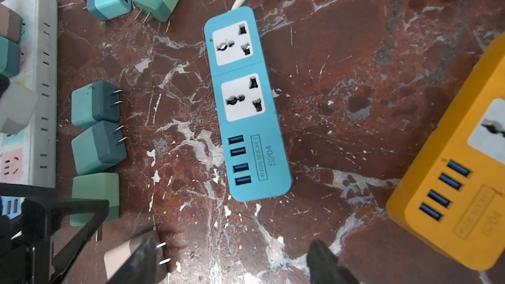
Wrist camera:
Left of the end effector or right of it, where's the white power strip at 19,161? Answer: left
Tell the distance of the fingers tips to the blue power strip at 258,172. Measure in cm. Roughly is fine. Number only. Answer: 9
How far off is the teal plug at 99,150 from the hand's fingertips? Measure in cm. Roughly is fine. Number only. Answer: 19
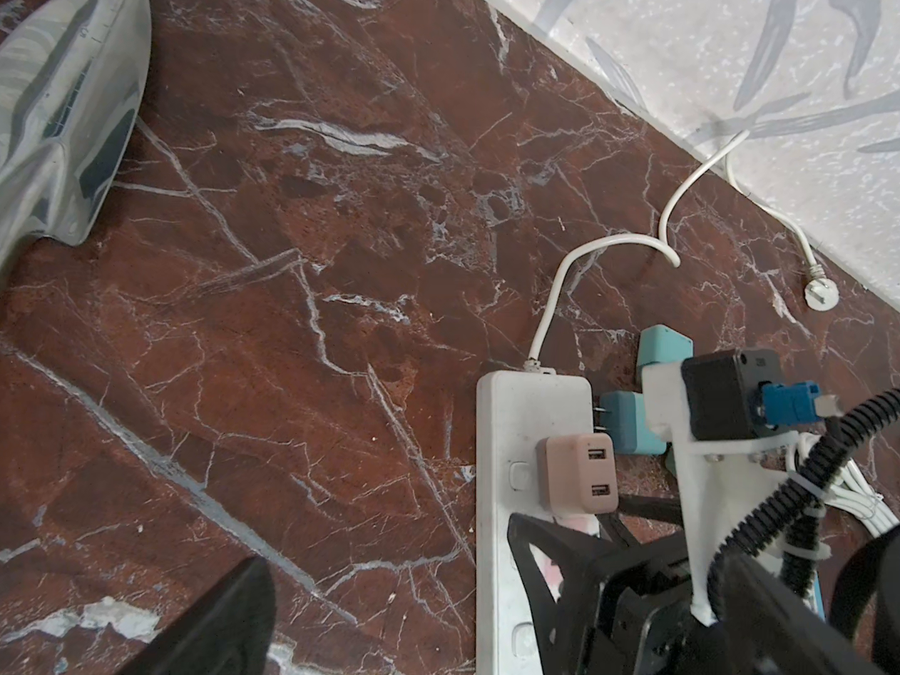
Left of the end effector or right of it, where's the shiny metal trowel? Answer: left
